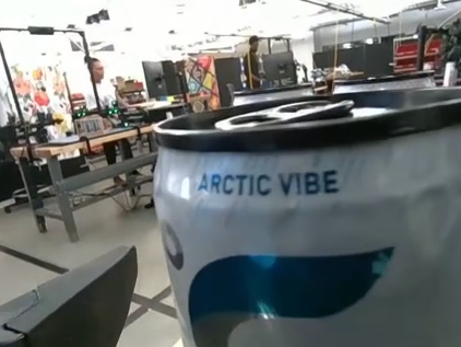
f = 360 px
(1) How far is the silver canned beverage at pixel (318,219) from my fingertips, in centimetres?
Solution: Looks like 5.7 cm.
